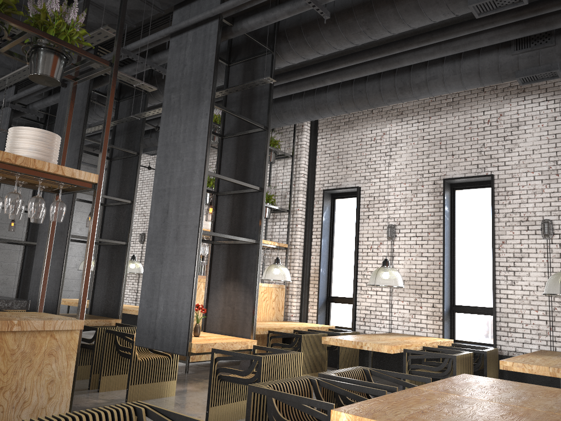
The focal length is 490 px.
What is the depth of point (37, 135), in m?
3.385
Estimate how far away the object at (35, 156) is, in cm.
338.1
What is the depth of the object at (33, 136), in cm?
340.2
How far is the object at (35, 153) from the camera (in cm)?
338.5
